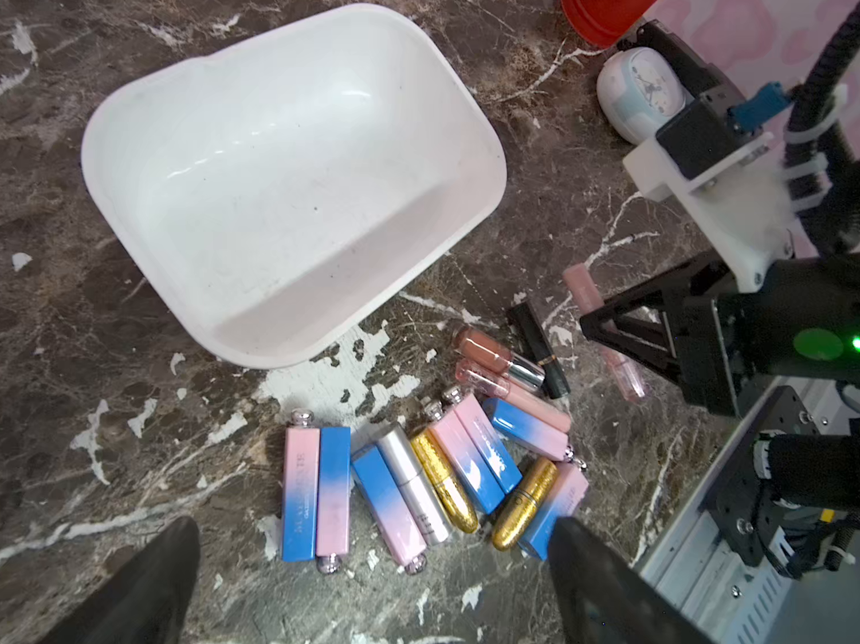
quick check: the pink gloss tube near [496, 386] left or right of the tool tip
Answer in a sentence.
Answer:
In the photo, the pink gloss tube near [496, 386] is found to the right of the gripper.
Advance the TCP 10 cm along its approach direction: would it remain short of the pink gloss tube near [496, 386]? (Y/N)
Answer:
Y
